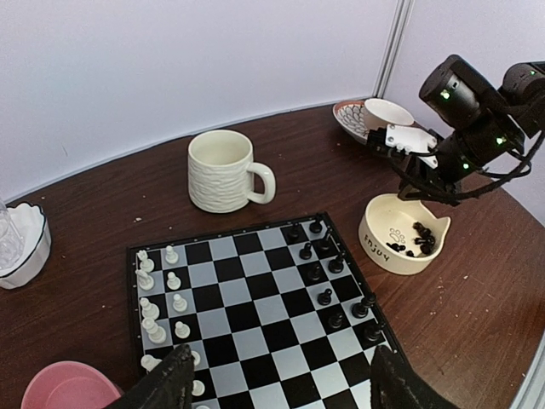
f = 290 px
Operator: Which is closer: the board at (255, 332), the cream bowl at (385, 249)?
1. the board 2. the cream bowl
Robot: 1
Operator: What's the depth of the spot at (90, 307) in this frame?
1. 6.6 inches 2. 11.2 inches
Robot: 2
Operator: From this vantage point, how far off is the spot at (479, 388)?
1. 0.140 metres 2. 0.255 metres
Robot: 2
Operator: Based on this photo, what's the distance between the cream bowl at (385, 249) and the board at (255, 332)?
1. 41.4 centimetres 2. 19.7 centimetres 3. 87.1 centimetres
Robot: 2
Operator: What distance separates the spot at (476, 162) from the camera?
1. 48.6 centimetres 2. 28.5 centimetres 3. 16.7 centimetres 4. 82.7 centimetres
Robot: 2
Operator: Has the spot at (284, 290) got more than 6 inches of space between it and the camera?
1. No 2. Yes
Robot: 2
